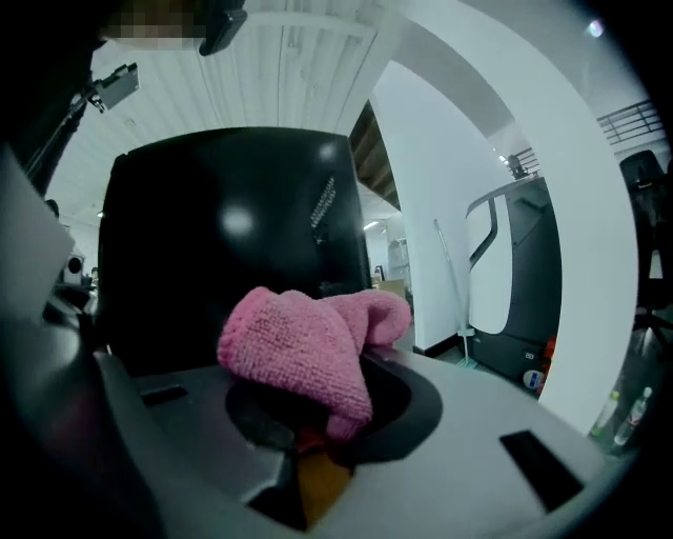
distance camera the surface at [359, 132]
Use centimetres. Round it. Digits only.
180
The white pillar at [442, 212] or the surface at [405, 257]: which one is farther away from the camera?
surface at [405, 257]
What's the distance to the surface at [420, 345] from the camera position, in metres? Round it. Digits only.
1.03
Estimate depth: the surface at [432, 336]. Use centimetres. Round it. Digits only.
102
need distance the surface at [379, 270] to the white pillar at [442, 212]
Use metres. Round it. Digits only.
3.07
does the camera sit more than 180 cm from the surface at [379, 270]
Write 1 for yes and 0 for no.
1
